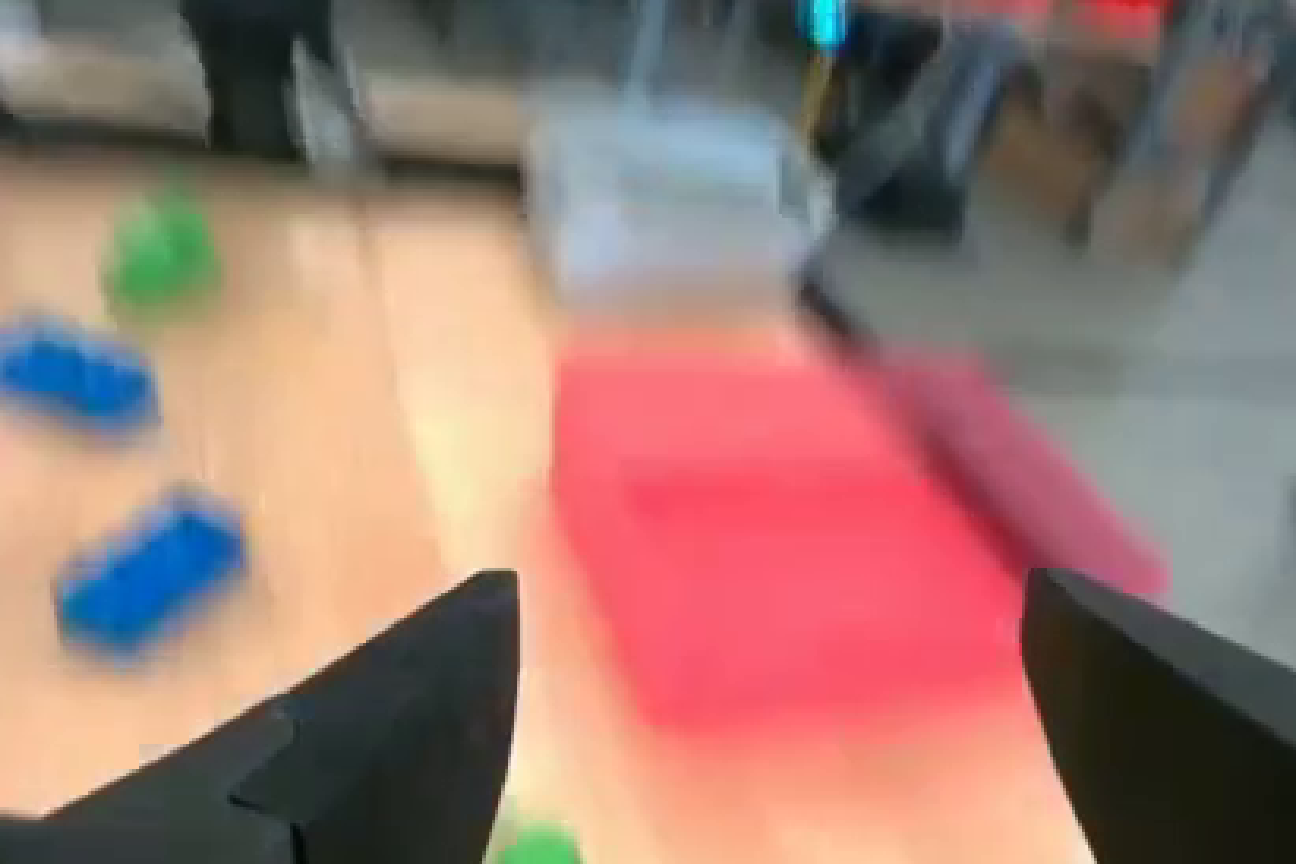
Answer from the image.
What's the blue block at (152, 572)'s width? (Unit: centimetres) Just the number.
3.4

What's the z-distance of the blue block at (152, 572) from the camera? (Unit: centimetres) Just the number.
35.4

